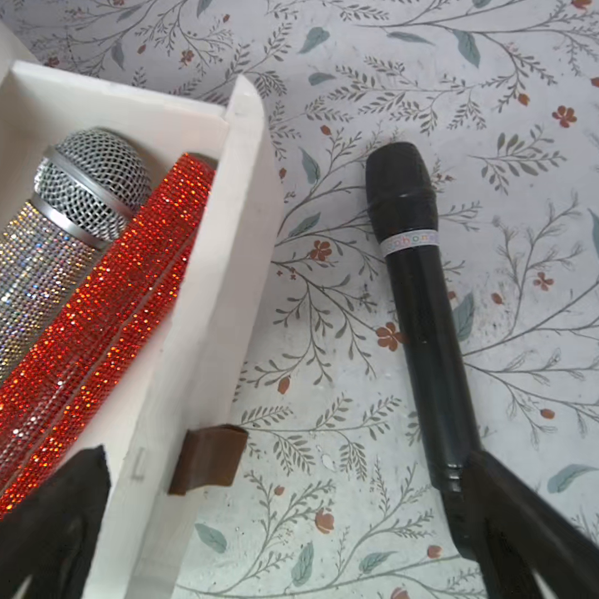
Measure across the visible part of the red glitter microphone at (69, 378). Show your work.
Real span ≈ 3.7 cm
Opposite edges: (31, 348), (101, 403)
Span in pixels = √((101 − 31)² + (403 − 348)²) = 89 px
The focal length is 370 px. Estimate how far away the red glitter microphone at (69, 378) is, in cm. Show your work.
Distance = focal length × real span ÷ span in pixels = 370 × 3.7 ÷ 89 = 15.4 cm
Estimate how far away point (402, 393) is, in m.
0.250
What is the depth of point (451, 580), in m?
0.220
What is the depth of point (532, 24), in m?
0.309
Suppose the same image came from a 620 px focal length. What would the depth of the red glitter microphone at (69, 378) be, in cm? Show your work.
Distance = focal length × real span ÷ span in pixels = 620 × 3.7 ÷ 89 = 25.8 cm
